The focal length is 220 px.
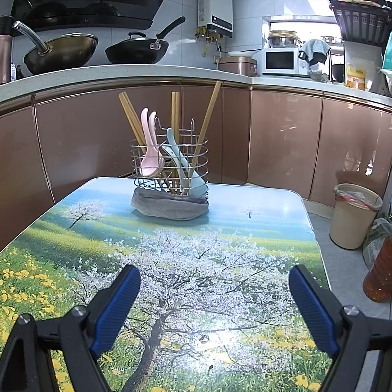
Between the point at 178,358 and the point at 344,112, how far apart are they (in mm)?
1228

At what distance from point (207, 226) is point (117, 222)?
0.18 meters

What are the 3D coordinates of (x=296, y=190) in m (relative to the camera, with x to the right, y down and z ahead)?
(0.624, -0.042, 1.244)

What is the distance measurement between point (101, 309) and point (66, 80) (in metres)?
0.62

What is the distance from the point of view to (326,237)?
1011mm

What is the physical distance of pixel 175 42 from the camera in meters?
1.31

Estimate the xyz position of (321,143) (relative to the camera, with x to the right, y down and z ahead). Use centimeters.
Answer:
(69.6, -30.5, 103.3)

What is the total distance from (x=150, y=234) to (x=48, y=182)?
0.40 m

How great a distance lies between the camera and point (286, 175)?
4.137 ft

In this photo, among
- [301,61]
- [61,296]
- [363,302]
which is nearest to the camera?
[61,296]

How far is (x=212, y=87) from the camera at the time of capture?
0.93 metres

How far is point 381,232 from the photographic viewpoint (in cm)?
71.7

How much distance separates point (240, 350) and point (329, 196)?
3.932 ft

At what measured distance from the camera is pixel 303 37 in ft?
4.27

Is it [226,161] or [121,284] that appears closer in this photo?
[121,284]

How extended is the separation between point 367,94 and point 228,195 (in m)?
0.98

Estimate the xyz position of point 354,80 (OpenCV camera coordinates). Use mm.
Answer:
(1103, -859, 1062)

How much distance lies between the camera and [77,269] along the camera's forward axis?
0.29 metres

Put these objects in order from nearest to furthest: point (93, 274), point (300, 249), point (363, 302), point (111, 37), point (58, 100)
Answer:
point (93, 274)
point (300, 249)
point (58, 100)
point (363, 302)
point (111, 37)

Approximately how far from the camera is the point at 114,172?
27.23 inches

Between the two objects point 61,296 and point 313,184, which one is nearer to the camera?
point 61,296

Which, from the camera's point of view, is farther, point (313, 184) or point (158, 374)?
point (313, 184)

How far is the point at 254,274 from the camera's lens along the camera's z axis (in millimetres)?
271
